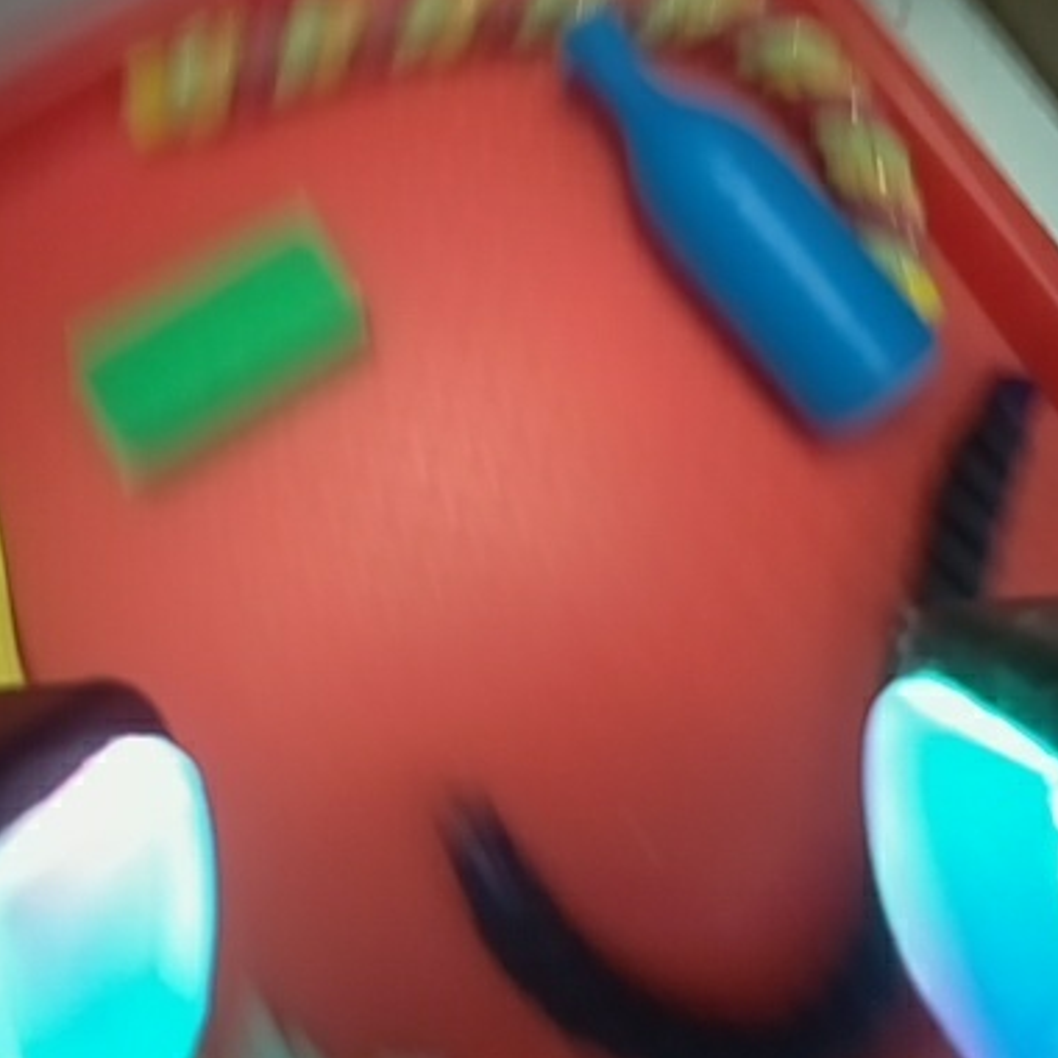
how far and which way, in camera directions (left/right, up/down, forward/back), is the green block near [185, 363] from the blue bottle near [778, 265]?
Options: 13 cm right; 2 cm up; 1 cm forward | 13 cm right; 2 cm down; 1 cm forward | 13 cm left; 2 cm up; 1 cm forward | 13 cm left; 2 cm down; 1 cm forward
=> 13 cm left; 2 cm down; 1 cm forward
Find the green block near [185, 363] in the image. Is the red tray near [535, 561] to the right or left of it?
Options: right | left
=> right
Would the green block near [185, 363] be narrow enough to fit between fingers spread 6 cm apart?
Options: No | Yes
=> Yes
